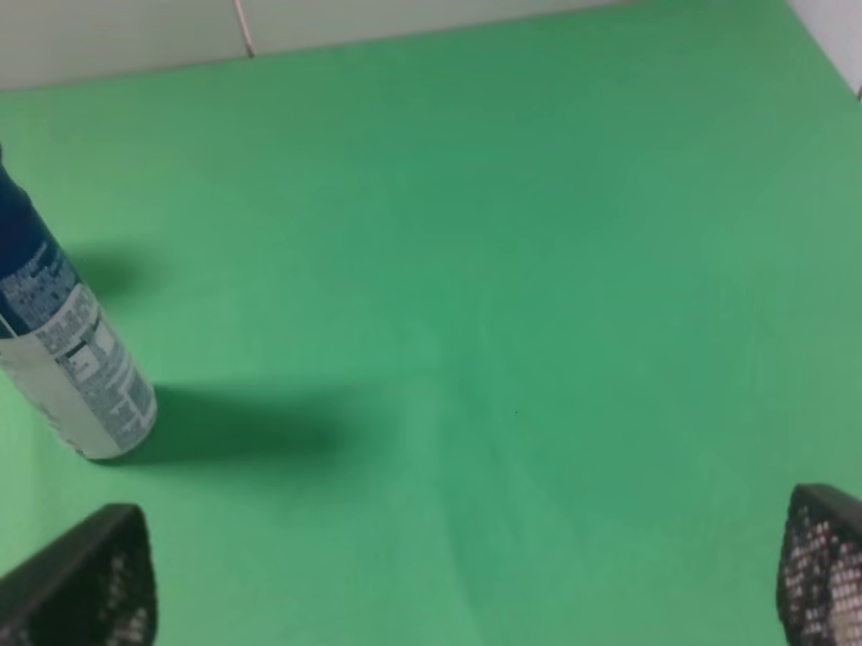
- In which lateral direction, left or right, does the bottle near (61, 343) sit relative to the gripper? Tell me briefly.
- Left, as far as I can tell.
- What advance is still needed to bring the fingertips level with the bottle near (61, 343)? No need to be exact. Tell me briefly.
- About 22 centimeters.
